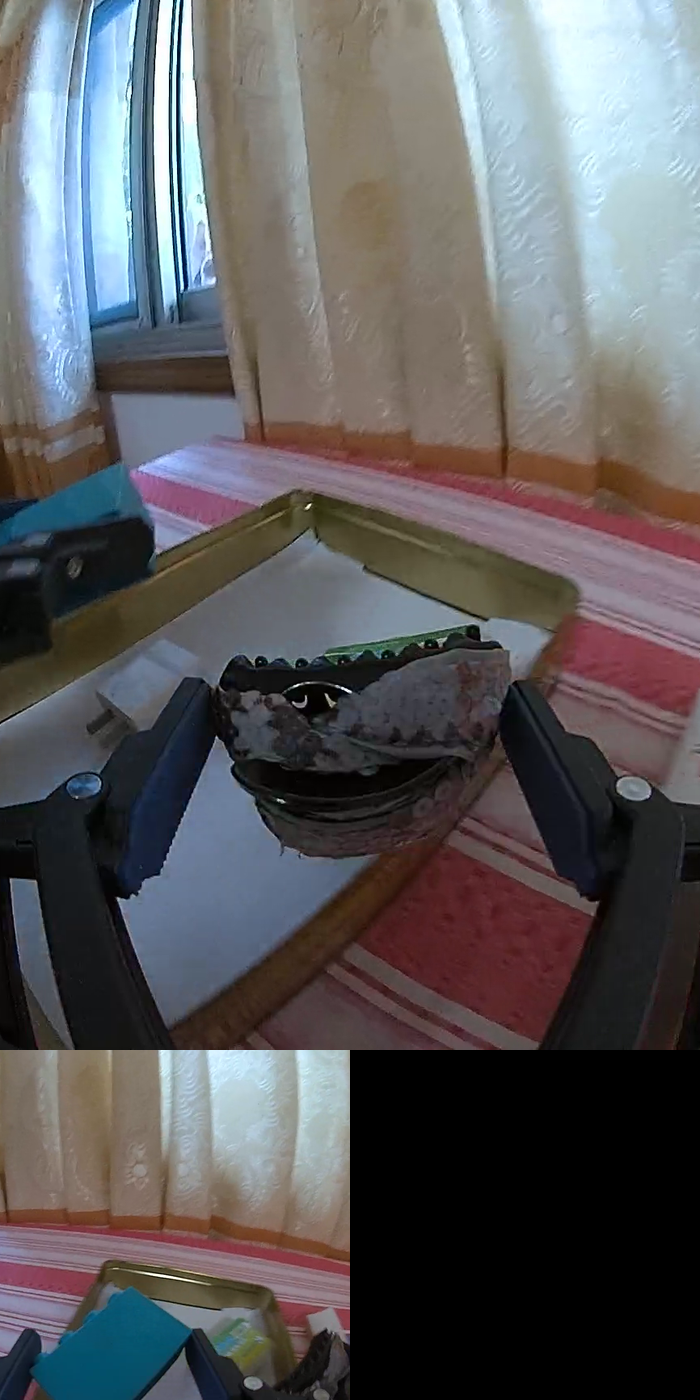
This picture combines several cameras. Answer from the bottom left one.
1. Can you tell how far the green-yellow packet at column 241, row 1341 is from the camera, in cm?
21.4 centimeters
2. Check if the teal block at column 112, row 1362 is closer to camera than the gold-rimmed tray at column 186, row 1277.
yes
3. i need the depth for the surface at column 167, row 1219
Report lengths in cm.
46.6 centimeters
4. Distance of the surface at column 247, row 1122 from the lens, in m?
0.410 meters
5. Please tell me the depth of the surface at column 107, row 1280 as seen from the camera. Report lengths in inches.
10.7 inches
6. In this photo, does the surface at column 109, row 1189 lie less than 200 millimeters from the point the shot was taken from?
no
